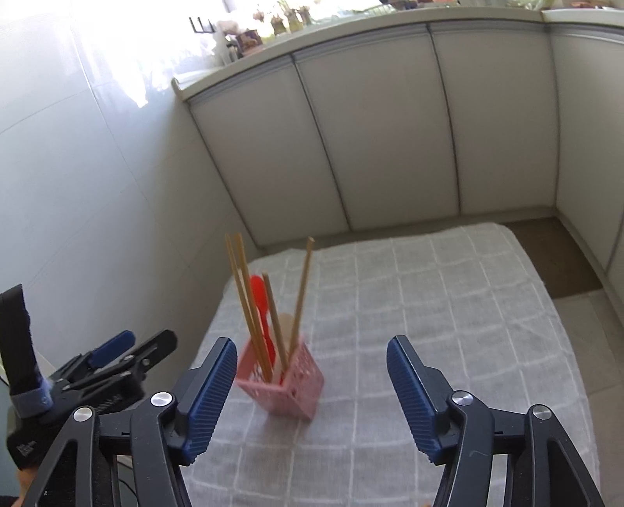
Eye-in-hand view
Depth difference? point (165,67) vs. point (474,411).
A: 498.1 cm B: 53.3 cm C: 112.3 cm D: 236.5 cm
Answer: B
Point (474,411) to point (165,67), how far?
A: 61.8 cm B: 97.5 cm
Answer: B
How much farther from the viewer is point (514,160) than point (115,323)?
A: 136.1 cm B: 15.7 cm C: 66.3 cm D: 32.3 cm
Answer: B
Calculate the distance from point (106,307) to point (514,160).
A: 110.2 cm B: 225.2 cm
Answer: A
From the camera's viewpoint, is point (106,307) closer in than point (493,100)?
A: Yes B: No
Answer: A
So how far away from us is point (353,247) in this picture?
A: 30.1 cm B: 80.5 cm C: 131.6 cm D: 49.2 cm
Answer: D
